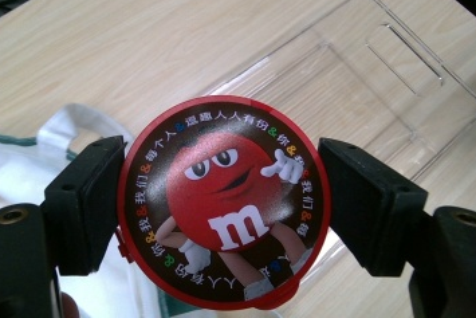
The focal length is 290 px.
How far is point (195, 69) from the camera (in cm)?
33.3
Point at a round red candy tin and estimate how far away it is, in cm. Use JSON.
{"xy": [223, 187], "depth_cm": 7.7}
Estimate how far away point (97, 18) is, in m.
0.34
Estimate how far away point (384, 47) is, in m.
0.35
